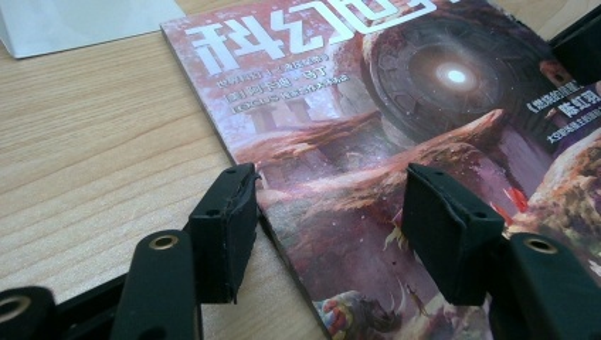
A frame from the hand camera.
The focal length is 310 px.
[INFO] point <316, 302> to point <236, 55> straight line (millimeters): 122
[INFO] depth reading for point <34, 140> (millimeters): 118
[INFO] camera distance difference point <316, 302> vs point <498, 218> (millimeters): 27
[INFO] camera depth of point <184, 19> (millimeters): 169
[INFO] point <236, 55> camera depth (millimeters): 155
